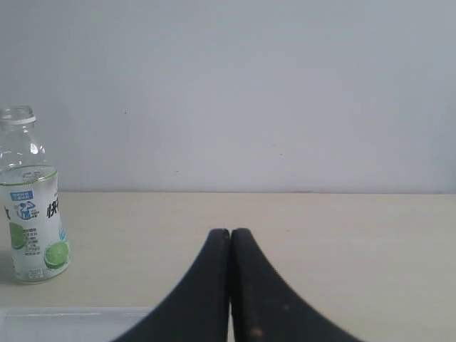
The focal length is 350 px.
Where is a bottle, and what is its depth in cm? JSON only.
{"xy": [32, 214], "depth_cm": 40.9}
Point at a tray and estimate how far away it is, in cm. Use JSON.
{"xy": [71, 324], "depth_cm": 37.5}
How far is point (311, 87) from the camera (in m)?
0.598
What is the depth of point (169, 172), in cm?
66.8
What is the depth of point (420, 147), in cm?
63.4
